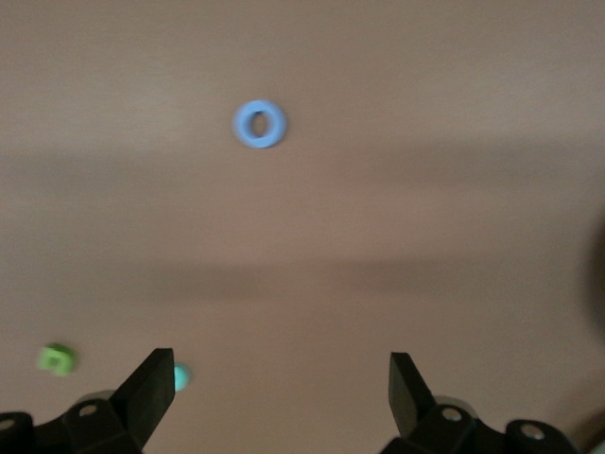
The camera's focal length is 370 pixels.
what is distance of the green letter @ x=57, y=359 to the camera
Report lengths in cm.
I'd say 31.7 cm.
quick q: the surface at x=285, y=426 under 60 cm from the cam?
yes
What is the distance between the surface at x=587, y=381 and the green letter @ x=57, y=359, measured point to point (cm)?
The distance is about 45.2 cm.
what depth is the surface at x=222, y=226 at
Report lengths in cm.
Roughly 28.4 cm.
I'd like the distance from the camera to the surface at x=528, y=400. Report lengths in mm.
Around 309 mm.
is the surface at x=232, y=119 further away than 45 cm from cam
no
